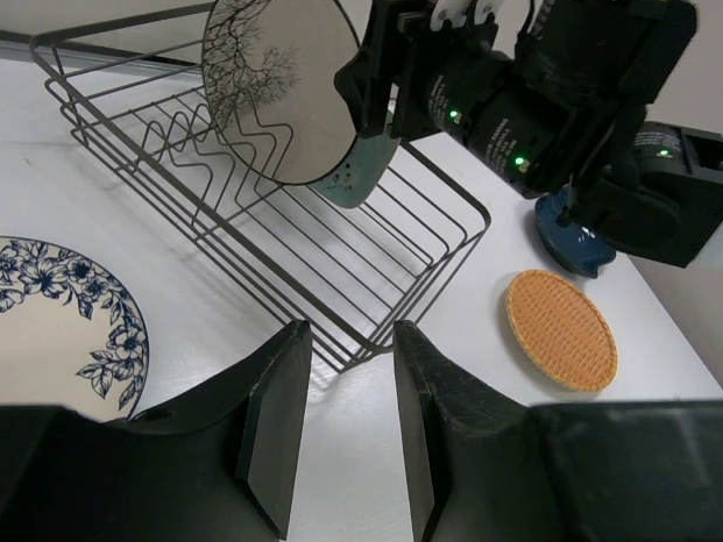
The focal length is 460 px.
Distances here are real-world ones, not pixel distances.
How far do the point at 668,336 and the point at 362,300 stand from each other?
0.539 meters

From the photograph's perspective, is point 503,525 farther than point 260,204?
No

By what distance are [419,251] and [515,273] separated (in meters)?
0.157

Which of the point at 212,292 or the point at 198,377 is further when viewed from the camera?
the point at 212,292

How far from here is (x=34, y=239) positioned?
405 mm

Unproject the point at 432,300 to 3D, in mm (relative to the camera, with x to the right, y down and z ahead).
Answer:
(86, 36, 553)

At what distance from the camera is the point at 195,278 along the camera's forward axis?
1.468ft

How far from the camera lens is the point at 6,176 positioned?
0.430 m

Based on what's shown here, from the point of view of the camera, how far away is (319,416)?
0.421 m

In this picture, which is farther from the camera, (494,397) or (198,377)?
(198,377)

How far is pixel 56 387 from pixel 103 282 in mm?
94

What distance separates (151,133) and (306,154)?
188mm

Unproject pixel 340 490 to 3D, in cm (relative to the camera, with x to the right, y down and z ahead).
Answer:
(-1.8, 19.0, 39.1)

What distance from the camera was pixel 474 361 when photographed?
20.88 inches

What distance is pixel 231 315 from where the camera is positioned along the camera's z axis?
1.442ft

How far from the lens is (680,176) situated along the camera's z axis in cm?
24.0

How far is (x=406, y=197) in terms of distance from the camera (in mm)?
643

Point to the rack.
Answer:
(452, 193)
